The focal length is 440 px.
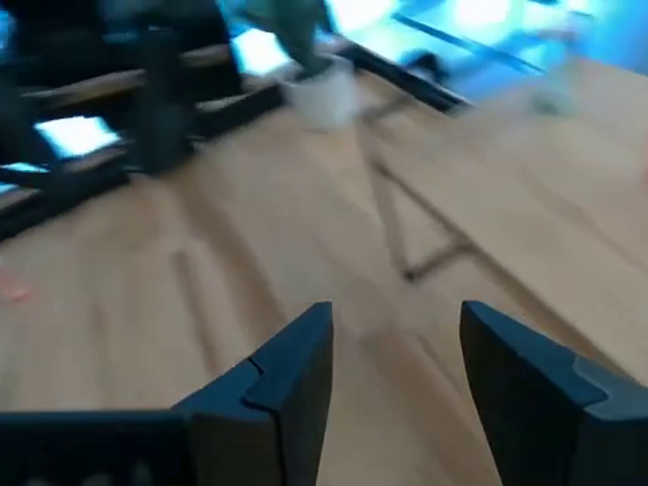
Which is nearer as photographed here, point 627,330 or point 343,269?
point 627,330

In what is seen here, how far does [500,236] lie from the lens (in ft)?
0.781

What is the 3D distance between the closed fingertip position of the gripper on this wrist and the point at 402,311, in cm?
29.7

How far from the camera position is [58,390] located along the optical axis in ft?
1.469

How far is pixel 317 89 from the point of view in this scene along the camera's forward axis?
2.021 ft

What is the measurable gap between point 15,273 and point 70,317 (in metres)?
0.158

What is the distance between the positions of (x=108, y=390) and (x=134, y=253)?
19.4 cm

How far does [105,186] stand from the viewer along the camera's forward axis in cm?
70.4

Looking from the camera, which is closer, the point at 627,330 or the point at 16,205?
the point at 627,330

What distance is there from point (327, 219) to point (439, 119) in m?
0.224

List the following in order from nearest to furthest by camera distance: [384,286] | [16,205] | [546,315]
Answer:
[546,315]
[384,286]
[16,205]

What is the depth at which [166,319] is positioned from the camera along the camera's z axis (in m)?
0.475

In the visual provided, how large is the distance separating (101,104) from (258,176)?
0.342 metres

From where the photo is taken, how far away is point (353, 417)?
13.50 inches

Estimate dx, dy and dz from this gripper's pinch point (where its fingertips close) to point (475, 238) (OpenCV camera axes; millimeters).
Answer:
(66, -21, 135)

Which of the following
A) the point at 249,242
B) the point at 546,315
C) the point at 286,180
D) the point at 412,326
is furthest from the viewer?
the point at 286,180

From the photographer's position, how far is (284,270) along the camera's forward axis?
1.559 feet

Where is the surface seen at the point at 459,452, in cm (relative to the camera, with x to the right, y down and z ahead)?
(9.7, 14.9, 30.2)

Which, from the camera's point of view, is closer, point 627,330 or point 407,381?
point 627,330

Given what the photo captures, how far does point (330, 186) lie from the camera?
21.86 inches

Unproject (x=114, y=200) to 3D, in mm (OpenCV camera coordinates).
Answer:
(-310, -63, 677)

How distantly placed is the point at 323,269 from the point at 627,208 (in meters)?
0.291

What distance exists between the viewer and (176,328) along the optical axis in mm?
462

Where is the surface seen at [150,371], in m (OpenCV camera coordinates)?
(-0.165, 0.123, 0.432)

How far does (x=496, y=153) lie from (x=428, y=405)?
0.641ft

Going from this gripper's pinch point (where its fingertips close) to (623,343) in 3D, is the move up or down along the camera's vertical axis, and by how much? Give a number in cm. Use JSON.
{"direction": "down", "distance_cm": 2.5}

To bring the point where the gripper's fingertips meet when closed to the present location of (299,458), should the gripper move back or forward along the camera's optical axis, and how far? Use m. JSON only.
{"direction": "back", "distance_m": 0.036}
